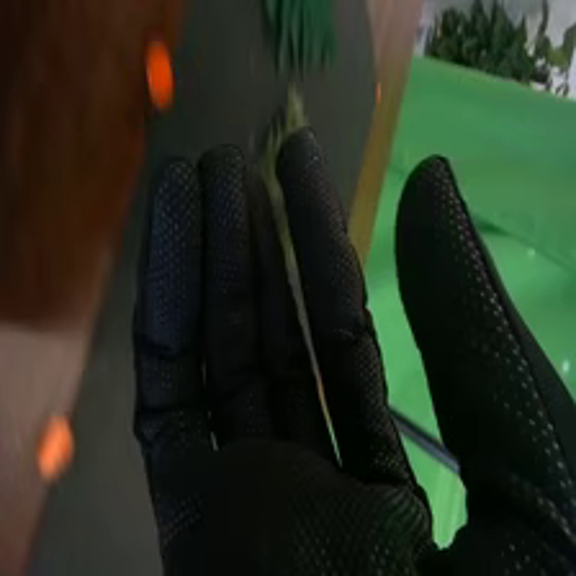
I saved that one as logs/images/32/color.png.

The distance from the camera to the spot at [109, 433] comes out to 0.16 m.
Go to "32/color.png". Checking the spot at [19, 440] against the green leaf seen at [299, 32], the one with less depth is the spot at [19, 440].
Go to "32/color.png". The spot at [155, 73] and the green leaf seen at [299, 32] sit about 0.13 m from each other.
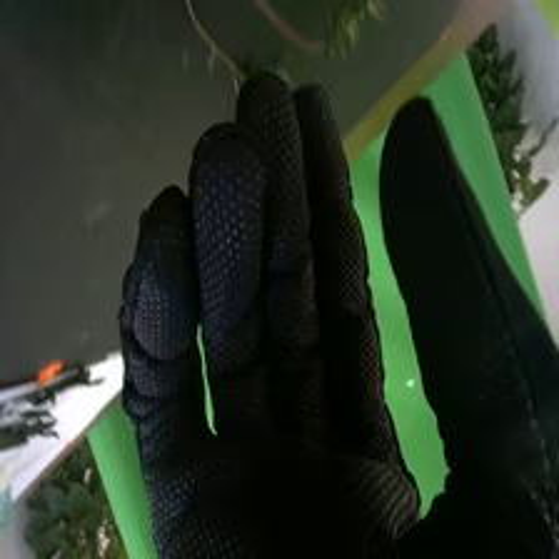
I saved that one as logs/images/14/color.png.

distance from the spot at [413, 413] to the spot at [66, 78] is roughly 1.46 m
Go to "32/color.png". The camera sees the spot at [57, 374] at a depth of 0.13 m.
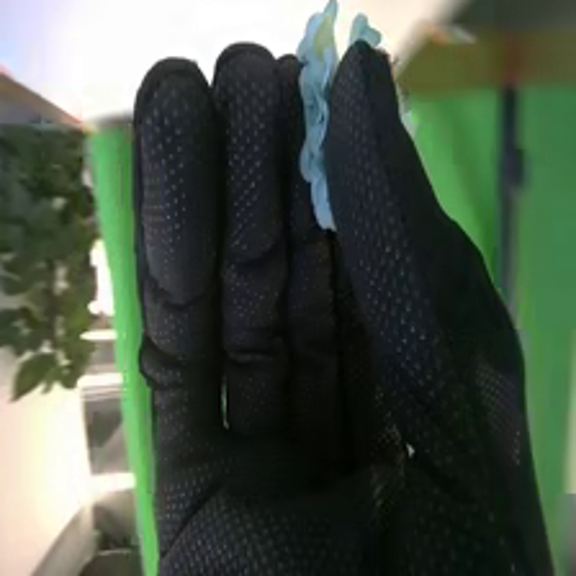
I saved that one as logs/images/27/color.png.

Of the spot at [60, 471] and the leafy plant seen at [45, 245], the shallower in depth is the leafy plant seen at [45, 245].
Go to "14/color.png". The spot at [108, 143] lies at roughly 0.12 m from the camera.
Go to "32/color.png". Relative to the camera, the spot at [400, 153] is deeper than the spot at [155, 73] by 1.21 m.
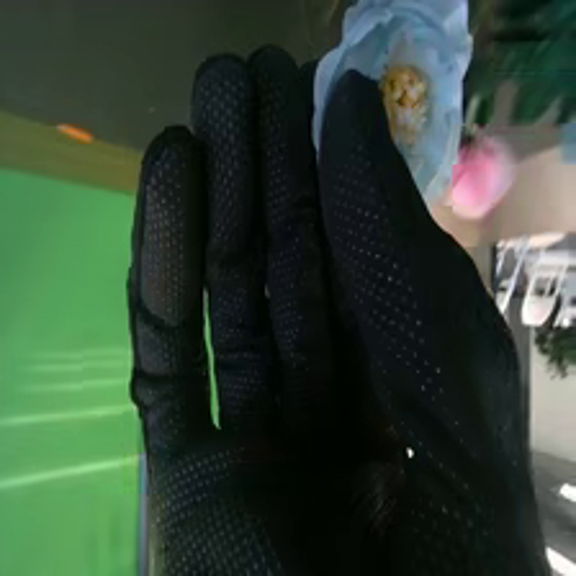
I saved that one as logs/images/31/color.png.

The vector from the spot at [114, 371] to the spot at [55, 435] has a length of 0.21 m.
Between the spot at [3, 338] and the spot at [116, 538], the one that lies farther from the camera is the spot at [116, 538].
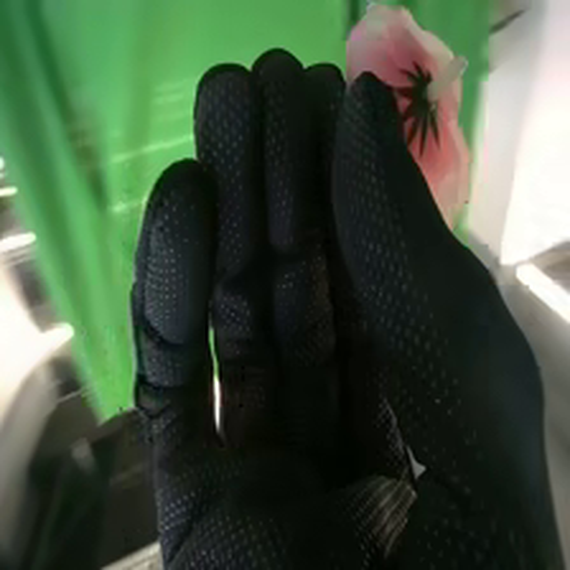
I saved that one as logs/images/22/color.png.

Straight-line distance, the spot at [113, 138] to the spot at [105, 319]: 0.45 m.
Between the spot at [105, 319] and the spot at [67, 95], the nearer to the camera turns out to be the spot at [67, 95].
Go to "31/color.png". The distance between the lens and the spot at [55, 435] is 1.00 m.
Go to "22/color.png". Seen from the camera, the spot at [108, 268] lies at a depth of 1.20 m.
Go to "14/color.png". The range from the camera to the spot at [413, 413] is 1.32 m.
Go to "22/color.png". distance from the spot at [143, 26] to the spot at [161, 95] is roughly 0.14 m
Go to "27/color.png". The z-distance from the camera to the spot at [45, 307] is 2.37 m.
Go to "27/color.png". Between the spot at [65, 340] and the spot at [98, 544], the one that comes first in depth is the spot at [65, 340].
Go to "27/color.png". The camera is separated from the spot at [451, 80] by 0.30 m.
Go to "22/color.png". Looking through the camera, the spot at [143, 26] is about 1.02 m away.
